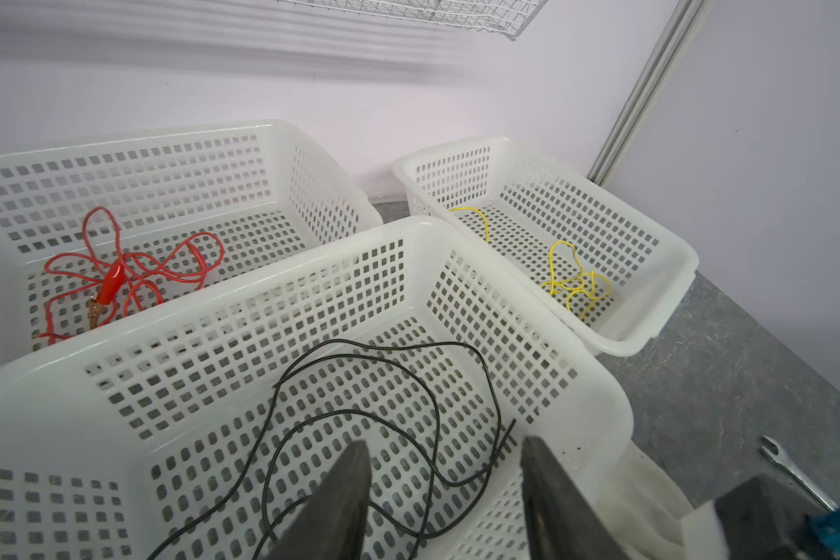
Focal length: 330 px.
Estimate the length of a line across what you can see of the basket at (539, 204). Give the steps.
Actual size: about 35.3 cm
Opposite edges: (422, 149), (669, 317)
Size in pixels = sqrt((669 - 422)^2 + (317 - 149)^2) = 299 px
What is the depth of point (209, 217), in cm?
43.3
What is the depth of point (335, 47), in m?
0.42
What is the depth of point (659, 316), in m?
0.33
